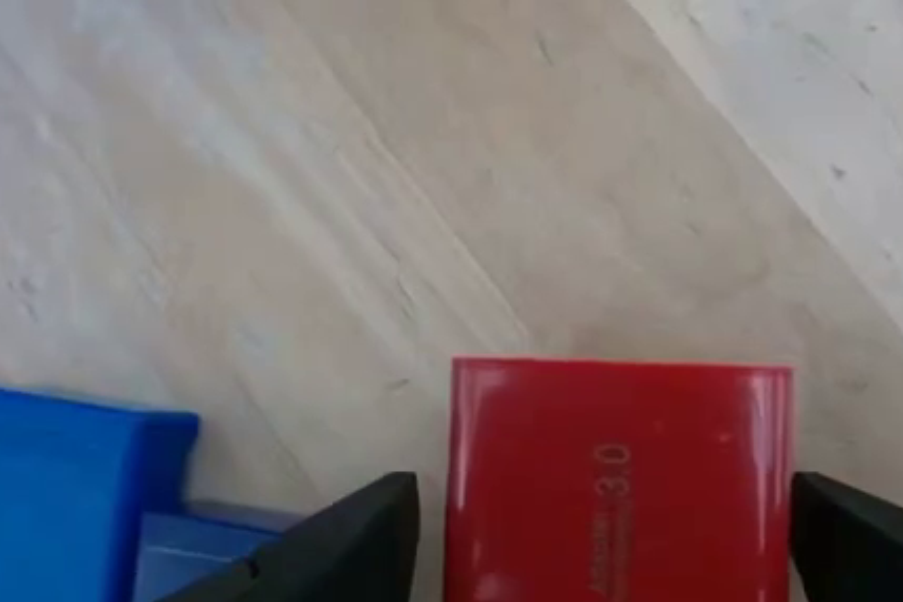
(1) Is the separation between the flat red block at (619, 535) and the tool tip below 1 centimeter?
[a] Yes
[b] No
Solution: b
